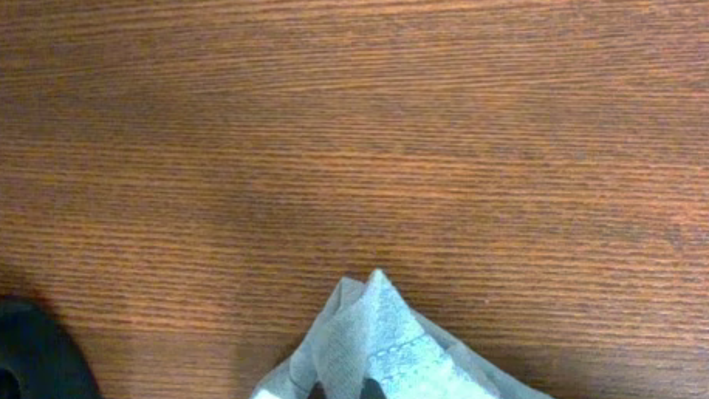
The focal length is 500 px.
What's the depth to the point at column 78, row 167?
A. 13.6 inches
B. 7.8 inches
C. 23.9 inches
B

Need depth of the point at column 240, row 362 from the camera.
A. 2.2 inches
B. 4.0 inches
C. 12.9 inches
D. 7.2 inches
D

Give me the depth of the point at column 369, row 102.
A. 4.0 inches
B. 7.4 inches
B

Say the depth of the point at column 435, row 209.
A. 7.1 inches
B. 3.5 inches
A

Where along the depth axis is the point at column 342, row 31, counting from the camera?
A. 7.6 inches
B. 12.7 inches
A

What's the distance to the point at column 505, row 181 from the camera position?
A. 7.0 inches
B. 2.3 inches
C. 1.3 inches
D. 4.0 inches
A

